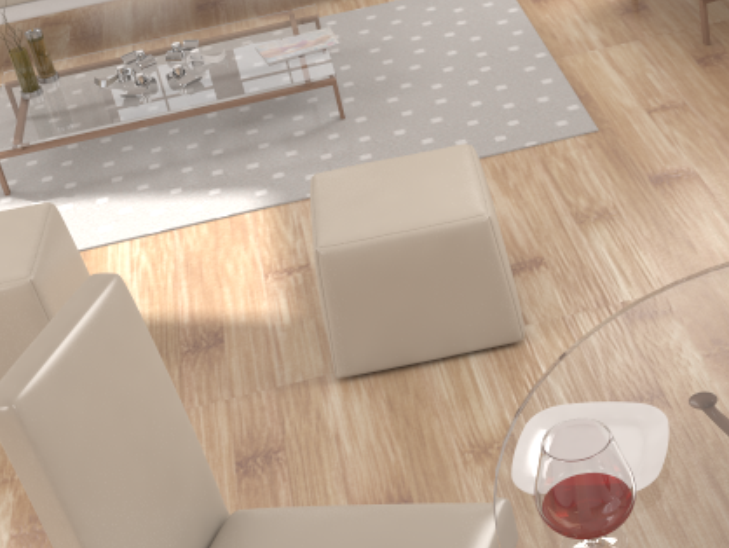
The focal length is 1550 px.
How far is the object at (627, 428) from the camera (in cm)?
227.7
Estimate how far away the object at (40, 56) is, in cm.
551.8
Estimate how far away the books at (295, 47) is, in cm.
550.2
